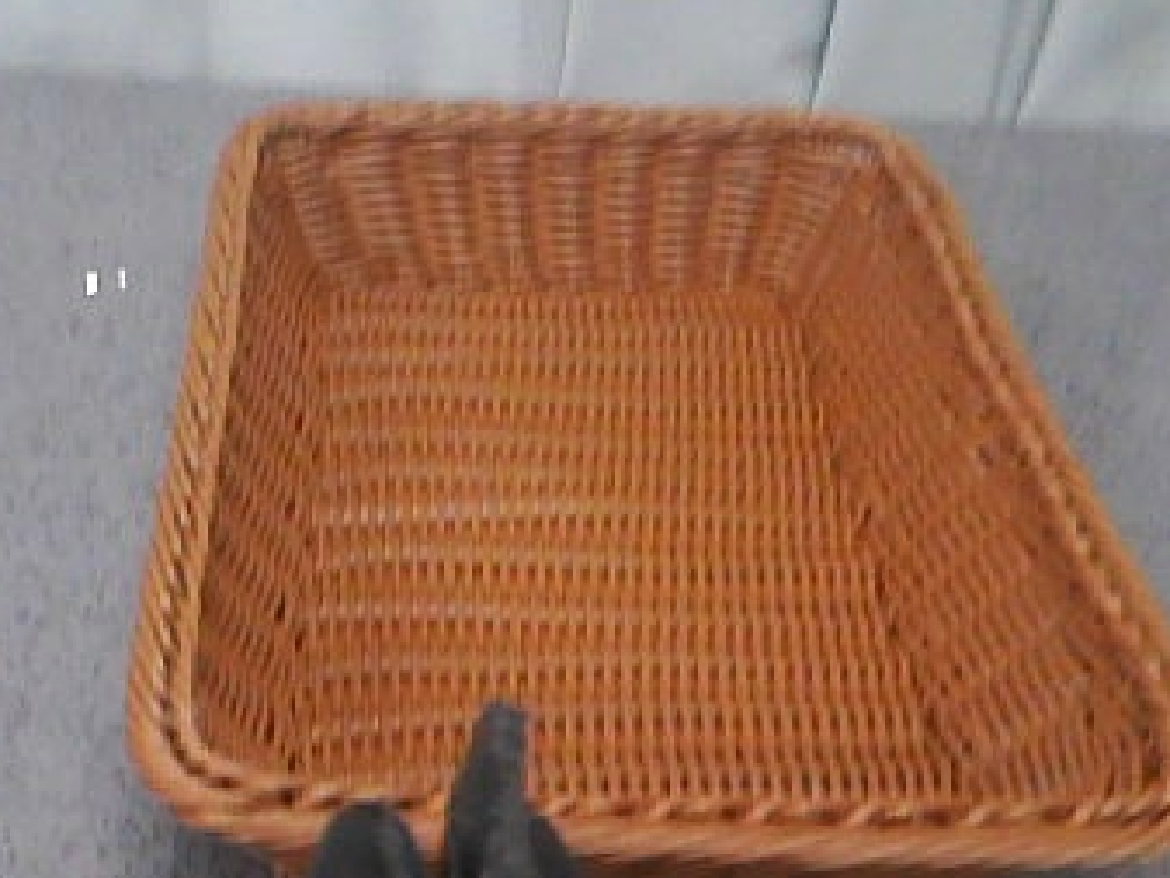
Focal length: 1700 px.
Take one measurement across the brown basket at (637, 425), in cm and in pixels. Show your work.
Actual size: about 24.0 cm
Edge pixels: (164, 480), (1104, 522)
Size in pixels = sqrt((1104 - 164)^2 + (522 - 480)^2) = 941 px
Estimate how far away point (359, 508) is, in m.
0.52
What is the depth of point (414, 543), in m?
0.50
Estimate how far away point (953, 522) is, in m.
0.48
